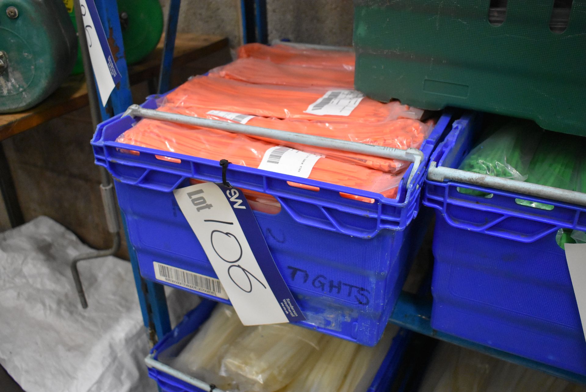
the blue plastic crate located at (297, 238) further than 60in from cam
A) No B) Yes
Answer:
A
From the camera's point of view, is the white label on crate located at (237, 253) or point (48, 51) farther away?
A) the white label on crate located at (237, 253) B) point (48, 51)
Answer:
B
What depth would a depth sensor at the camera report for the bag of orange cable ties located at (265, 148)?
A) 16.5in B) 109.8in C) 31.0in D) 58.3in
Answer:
C
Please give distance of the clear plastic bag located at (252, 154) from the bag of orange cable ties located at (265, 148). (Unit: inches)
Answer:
0.8in
